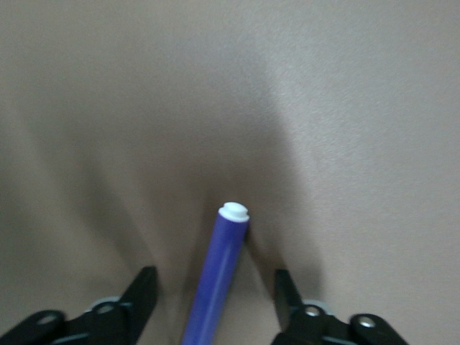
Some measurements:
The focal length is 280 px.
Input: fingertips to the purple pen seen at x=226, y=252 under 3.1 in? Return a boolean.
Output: True
